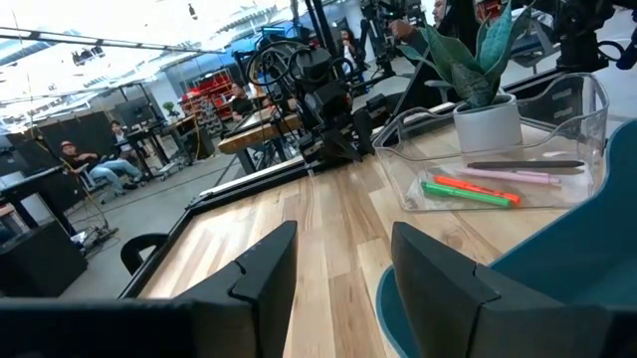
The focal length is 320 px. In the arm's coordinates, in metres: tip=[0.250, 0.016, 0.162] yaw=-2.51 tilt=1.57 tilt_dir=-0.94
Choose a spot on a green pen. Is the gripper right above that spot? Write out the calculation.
Green pen: at (432, 188)
Spot straight below the gripper: below the picture
Gap right in the picture ≈ 0.104 m
Gap up in the picture ≈ 0.351 m
Picture right, in the arm's axes = (cos(yaw), sin(yaw)) = (cos(-2.51), sin(-2.51)) = (-0.807, -0.590)
Picture up, in the arm's axes = (-sin(yaw), cos(yaw)) = (0.590, -0.807)
Move = gap right * picture right + gap up * picture up = 0.104 * (-0.807, -0.590) + 0.351 * (0.590, -0.807) = (0.123, -0.345) m
New position = tip + move = (0.250, 0.016) + (0.123, -0.345) = (0.373, -0.329) m
Length of the move = sqrt(0.123^2 + (-0.345)^2) = 0.366 m
Lined up (within 0.02 m)? 0.366 >= 0.02, so no
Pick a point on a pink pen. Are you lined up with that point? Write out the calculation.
Pink pen: at (540, 179)
Spot straight below the gripper: below the picture
Gap right in the picture ≈ 0.227 m
Gap up in the picture ≈ 0.292 m
Picture right, in the arm's axes = (cos(yaw), sin(yaw)) = (cos(-2.51), sin(-2.51)) = (-0.807, -0.590)
Picture up, in the arm's axes = (-sin(yaw), cos(yaw)) = (0.590, -0.807)
Move = gap right * picture right + gap up * picture up = 0.227 * (-0.807, -0.590) + 0.292 * (0.590, -0.807) = (-0.011, -0.370) m
New position = tip + move = (0.250, 0.016) + (-0.011, -0.370) = (0.239, -0.354) m
Length of the move = sqrt((-0.011)^2 + (-0.370)^2) = 0.370 m
Lined up (within 0.02 m)? 0.370 >= 0.02, so no
